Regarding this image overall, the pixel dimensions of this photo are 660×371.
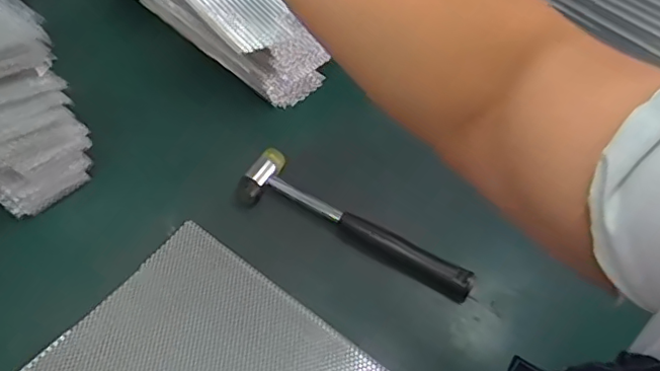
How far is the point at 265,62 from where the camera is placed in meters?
0.60

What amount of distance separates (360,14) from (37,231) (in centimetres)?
37.9

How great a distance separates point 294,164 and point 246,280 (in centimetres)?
13.0

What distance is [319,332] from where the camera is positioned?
1.592 ft

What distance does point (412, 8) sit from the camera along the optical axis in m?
0.32

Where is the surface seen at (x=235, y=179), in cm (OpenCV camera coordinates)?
(-9.3, -0.5, 57.3)

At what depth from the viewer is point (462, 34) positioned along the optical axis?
31.7 centimetres

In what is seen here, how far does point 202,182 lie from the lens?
577 mm

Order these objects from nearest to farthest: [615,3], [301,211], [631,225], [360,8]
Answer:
[631,225] < [360,8] < [301,211] < [615,3]

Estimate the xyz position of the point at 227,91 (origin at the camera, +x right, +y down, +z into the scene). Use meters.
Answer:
(-0.113, -0.103, 0.640)

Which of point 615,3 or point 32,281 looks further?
point 615,3

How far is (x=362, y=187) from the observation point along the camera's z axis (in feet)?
1.86

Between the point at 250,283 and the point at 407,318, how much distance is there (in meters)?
0.16

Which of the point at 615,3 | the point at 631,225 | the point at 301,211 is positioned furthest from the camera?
the point at 615,3

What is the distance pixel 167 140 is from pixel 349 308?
0.26 metres

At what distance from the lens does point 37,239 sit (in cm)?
53.4

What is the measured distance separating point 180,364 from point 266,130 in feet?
0.79

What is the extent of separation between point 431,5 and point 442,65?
1.30 inches

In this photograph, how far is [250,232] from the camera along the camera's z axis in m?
0.57

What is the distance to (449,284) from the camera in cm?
51.6

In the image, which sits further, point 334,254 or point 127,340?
point 334,254

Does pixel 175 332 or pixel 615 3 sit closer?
pixel 175 332

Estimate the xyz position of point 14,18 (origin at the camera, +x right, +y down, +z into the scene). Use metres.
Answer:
(-0.244, -0.129, 0.451)
